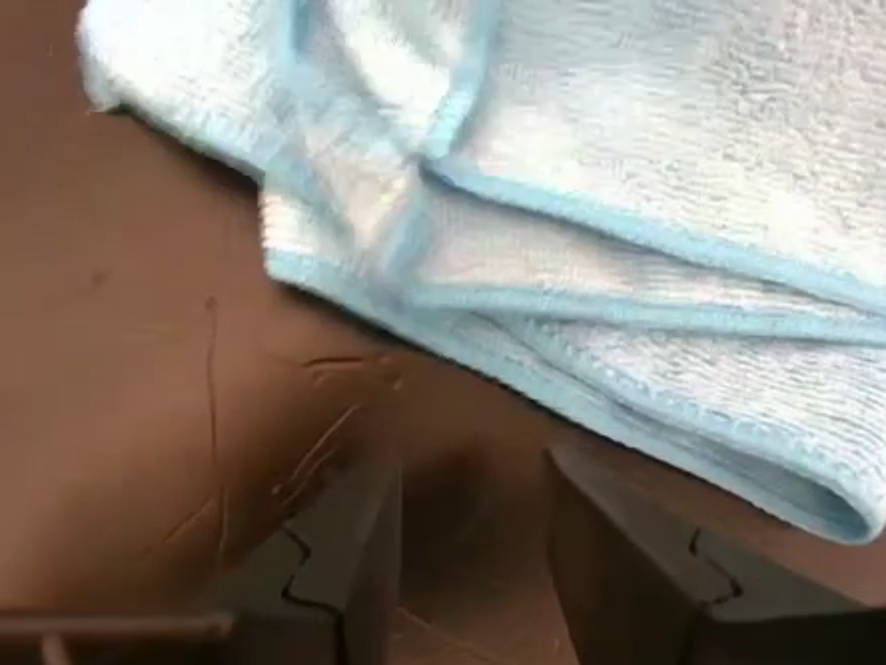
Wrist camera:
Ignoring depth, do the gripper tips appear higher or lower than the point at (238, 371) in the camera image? lower
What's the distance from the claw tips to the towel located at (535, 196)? 52 mm
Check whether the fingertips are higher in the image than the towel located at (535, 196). no
